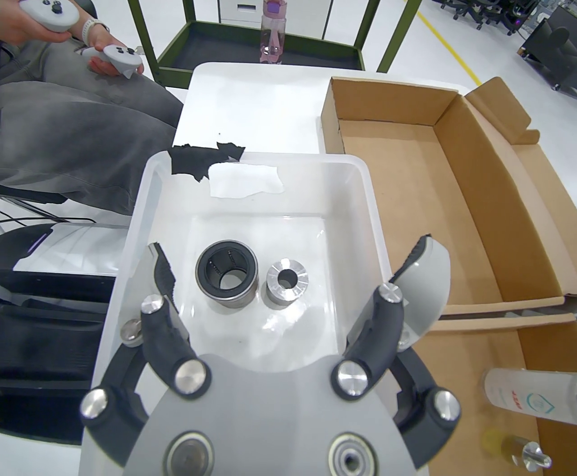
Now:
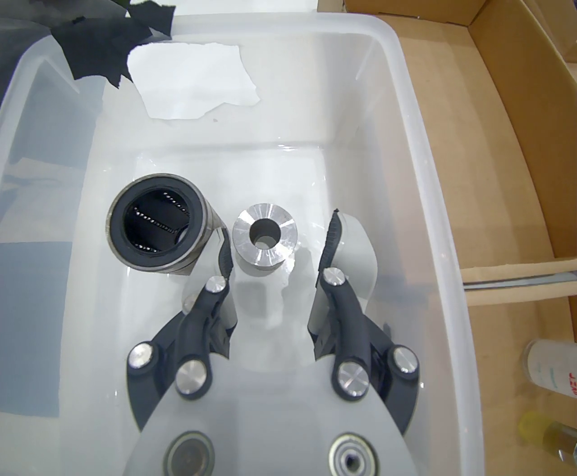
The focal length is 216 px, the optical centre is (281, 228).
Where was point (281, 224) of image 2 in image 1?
[298, 274]
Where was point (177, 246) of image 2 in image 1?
[238, 286]
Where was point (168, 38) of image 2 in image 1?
[237, 161]
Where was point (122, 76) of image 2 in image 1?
[204, 177]
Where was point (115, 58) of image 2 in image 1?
[202, 167]
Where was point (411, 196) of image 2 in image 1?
[374, 261]
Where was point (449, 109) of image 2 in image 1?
[415, 191]
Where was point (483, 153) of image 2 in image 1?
[442, 222]
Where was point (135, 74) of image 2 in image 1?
[211, 175]
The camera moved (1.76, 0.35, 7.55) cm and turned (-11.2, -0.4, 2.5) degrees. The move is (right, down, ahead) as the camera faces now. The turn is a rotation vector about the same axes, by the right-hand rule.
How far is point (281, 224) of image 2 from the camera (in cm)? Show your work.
Match in image 1: (298, 274)
Lens distortion: small
Without the rotation = (298, 274) rotated by (11.2, 0.4, -2.5) degrees = (300, 230)
Parallax in x = 300 - 281 = 19 px
Pixels from centre = 300 - 281 = 19 px
Depth = (focal length * move right - pixels from centre * move ahead) / parallax = (216 * 1.76 - 19 * 7.55) / 19 = (380.16 - 143.45) / 19 = 236.71 / 19 = 12.5 cm
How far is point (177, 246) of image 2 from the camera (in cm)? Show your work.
Match in image 1: (238, 286)
Lens distortion: small
Without the rotation = (238, 286) rotated by (11.2, 0.4, -2.5) degrees = (243, 244)
Parallax in x = 243 - 177 = 66 px
Pixels from centre = 243 - 281 = -38 px
Depth = (focal length * move right - pixels from centre * move ahead) / parallax = (216 * 1.76 - (-38) * 7.55) / 66 = (380.16 - (-286.9)) / 66 = 667.06 / 66 = 10.1 cm
